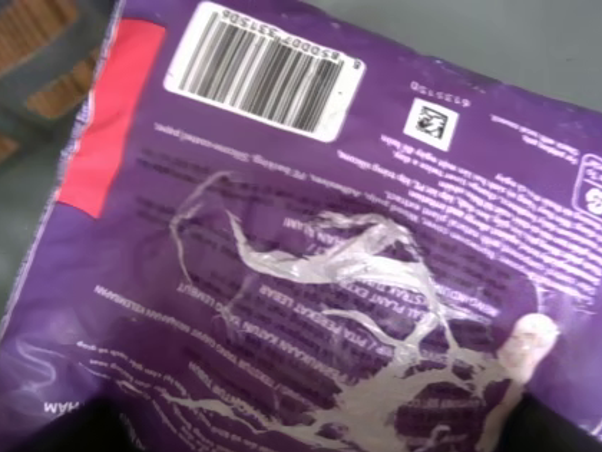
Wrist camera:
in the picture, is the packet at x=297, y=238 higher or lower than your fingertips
The packet at x=297, y=238 is higher in the picture.
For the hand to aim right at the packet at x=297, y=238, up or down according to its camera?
The gripper should go up.
